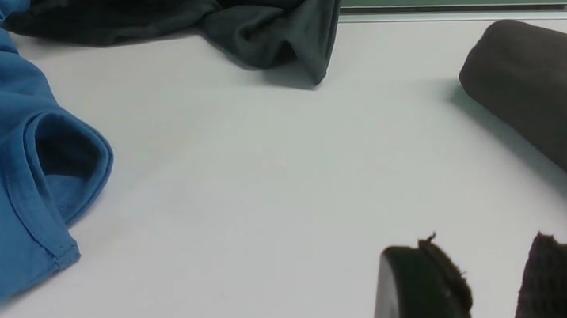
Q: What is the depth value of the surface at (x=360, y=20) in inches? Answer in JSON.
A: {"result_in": 21.7}
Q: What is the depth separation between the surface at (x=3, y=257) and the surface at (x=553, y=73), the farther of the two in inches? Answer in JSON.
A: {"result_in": 3.9}
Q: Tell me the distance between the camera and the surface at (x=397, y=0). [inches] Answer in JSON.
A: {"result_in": 22.7}
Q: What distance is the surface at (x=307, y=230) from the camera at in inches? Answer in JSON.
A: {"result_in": 14.2}
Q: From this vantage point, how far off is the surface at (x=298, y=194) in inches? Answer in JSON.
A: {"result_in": 15.1}
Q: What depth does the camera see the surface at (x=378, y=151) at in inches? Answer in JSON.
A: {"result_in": 16.4}
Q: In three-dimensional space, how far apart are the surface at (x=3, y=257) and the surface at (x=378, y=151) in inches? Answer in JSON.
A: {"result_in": 8.4}
